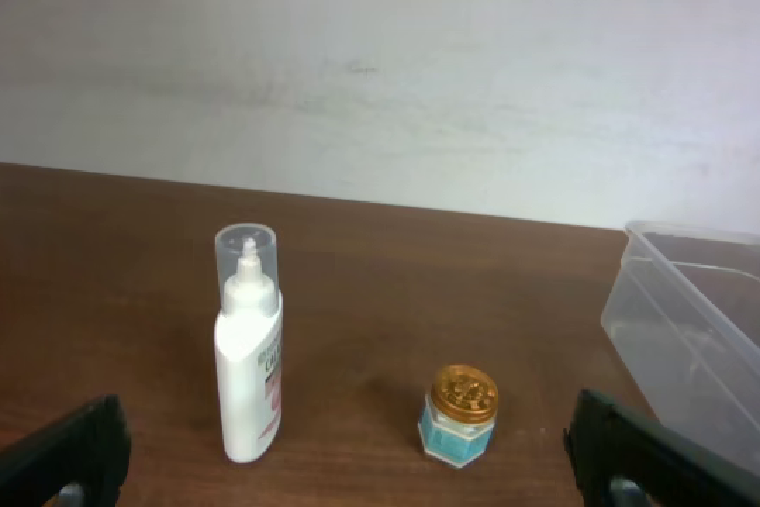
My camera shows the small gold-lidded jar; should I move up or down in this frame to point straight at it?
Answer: In this camera frame, the fingers aim at the small gold-lidded jar once they move down.
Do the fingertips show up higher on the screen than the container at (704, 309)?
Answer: No.
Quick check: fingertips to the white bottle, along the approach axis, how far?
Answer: The remaining forward travel before the fingers are even with the white bottle is 11.8 cm.
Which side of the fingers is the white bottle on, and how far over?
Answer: The lateral shift required before the jaws line up with the white bottle is 5.1 cm left.
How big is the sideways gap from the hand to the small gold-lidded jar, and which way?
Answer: The sideways correction needed to align the end effector with the small gold-lidded jar is 6.0 cm right.
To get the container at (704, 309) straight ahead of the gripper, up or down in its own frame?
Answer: To aim directly at the container at (704, 309), the end effector must shift, in its own frame, down.
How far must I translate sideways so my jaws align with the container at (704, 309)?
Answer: The TCP must translate sideways to align with the container at (704, 309), by 22.9 cm right.
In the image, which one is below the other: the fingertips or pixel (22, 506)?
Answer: Pixel (22, 506) appears below the fingertips in the image.
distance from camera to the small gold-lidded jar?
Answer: The small gold-lidded jar is at a depth of 26.3 cm.
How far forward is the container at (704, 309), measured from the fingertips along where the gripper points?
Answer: The remaining forward travel before the fingers are even with the container at (704, 309) is 18.0 cm.
